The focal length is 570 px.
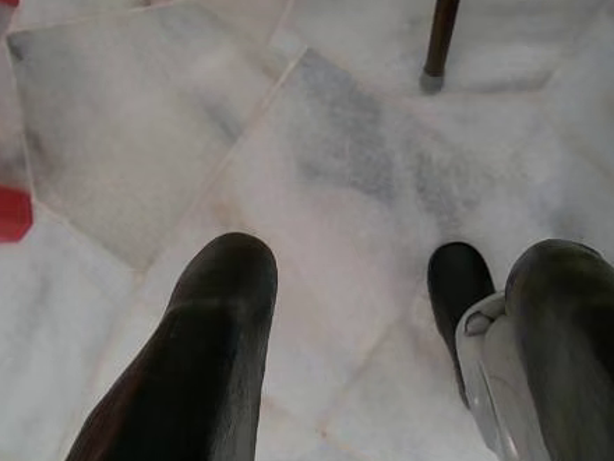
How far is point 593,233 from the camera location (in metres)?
0.601

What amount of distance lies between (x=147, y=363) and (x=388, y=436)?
61.8 cm

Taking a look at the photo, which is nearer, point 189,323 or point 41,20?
point 189,323

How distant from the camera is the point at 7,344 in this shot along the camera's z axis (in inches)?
28.41

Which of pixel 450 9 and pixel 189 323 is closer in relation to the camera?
pixel 189 323

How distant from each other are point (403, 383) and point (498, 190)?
9.52 inches

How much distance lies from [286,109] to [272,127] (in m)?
0.026

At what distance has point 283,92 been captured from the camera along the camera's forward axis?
661 mm

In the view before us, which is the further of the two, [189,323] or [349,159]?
[349,159]

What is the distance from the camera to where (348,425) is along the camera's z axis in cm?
64.2

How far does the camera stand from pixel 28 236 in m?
0.718

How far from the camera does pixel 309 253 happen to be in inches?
25.76

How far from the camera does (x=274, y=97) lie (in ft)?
2.176

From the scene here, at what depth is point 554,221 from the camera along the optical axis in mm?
608

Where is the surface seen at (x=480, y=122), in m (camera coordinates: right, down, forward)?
(0.194, -0.120, 0.623)

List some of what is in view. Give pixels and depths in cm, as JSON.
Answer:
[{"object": "marble floor", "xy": [363, 151], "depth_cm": 64.5}]

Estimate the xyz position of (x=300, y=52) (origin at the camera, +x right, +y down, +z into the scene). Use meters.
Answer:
(-0.007, -0.203, 0.658)

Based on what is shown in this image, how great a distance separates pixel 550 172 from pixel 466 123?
0.107m
